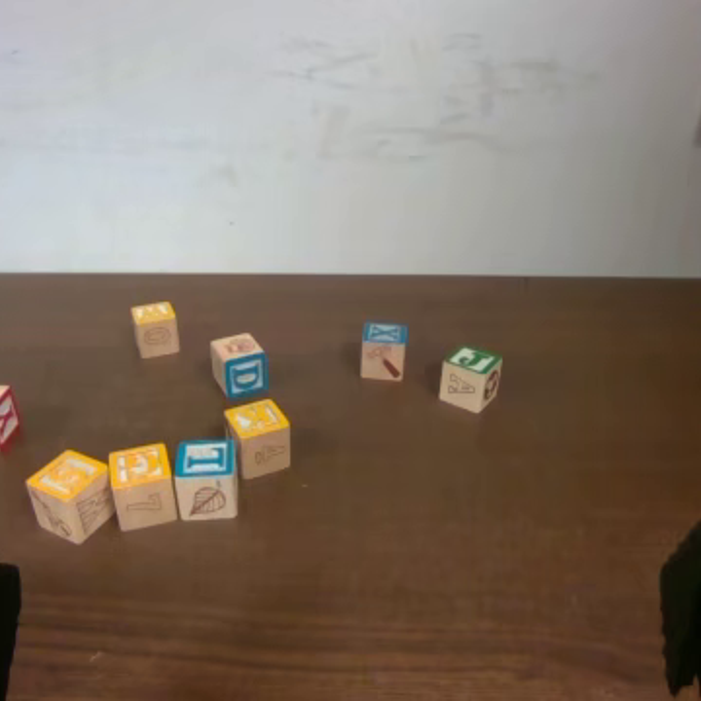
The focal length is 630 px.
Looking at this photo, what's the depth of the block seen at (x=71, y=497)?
31.1 centimeters
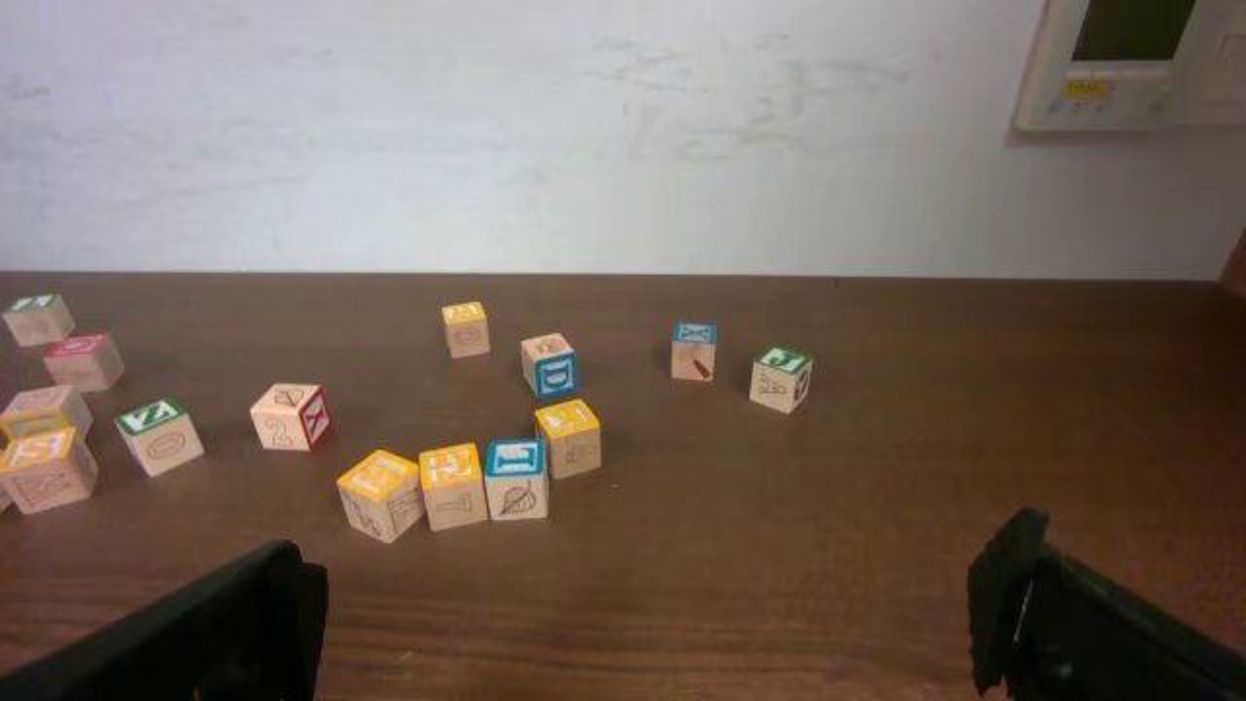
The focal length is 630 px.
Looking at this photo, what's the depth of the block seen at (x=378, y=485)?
31.8 centimeters
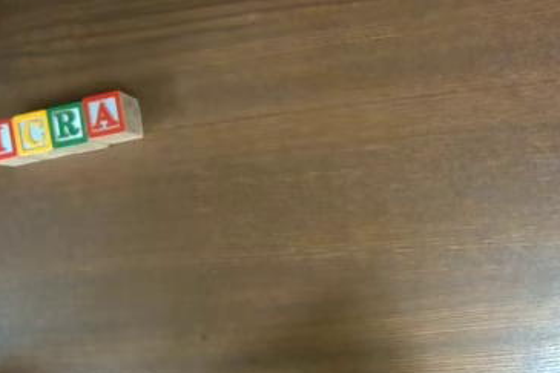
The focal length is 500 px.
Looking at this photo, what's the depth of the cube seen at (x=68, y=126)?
36.8 centimeters
